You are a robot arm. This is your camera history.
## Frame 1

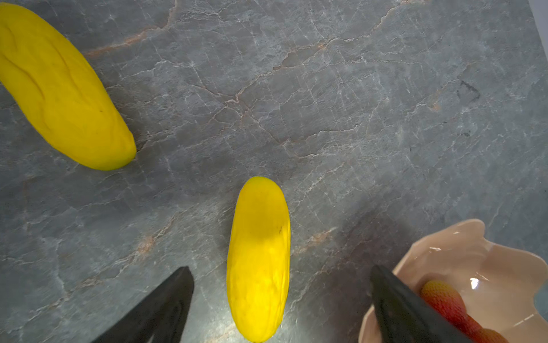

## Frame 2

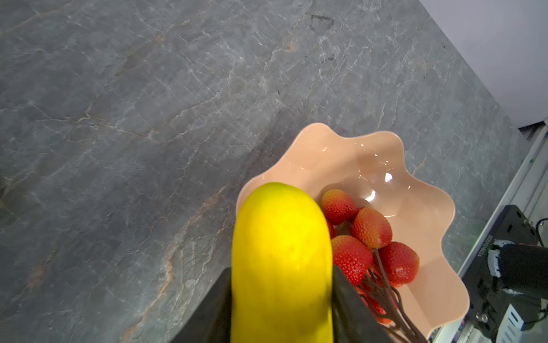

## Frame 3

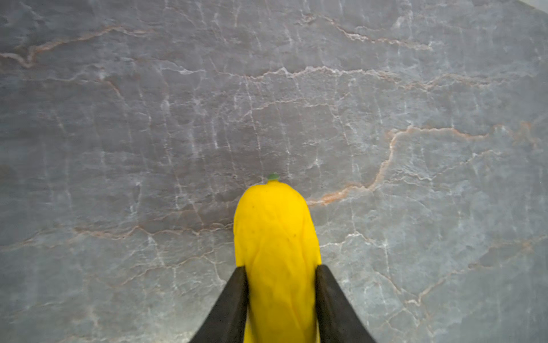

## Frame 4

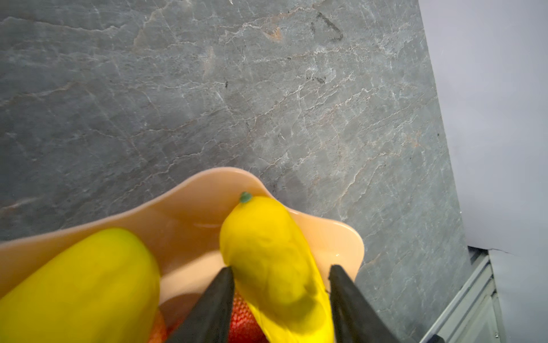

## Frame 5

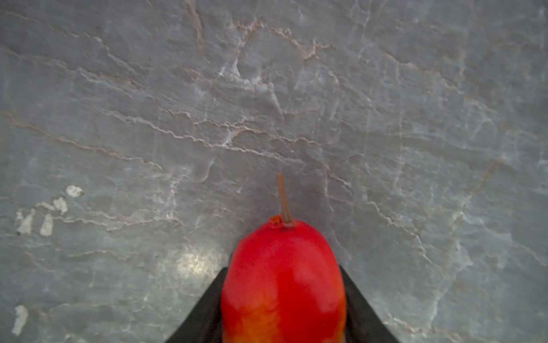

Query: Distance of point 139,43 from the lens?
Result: About 94 mm
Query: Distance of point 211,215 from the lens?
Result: About 98 mm
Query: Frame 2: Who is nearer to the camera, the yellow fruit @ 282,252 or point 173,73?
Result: The yellow fruit @ 282,252
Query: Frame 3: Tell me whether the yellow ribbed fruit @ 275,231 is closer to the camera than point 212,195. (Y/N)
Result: Y
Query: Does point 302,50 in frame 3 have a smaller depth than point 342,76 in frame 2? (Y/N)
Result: Y
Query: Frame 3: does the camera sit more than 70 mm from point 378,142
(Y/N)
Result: Y
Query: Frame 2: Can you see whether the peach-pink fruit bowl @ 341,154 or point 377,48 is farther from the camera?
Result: Point 377,48
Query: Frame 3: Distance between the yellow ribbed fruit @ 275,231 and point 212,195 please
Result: About 55 mm
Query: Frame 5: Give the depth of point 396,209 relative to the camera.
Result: About 100 mm
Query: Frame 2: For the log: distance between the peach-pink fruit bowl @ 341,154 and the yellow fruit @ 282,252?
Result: About 181 mm
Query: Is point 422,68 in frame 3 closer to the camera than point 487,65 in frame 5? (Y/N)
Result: N
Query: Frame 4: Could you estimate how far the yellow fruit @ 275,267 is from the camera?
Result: About 89 mm
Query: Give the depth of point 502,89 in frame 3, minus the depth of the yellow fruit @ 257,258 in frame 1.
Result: 26 mm
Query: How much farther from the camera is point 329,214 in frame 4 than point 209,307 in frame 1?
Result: 36 mm
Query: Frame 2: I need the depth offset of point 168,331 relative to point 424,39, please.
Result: About -171 mm
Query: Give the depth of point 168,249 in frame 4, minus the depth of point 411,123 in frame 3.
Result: -33 mm
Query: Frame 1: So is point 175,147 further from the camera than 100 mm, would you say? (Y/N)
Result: Y
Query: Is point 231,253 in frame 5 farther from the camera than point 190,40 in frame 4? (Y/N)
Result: N
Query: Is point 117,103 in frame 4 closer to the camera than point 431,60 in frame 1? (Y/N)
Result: Y
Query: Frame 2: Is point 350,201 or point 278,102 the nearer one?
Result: Point 350,201
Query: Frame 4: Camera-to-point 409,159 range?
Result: About 287 mm
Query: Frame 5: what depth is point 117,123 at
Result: About 95 mm
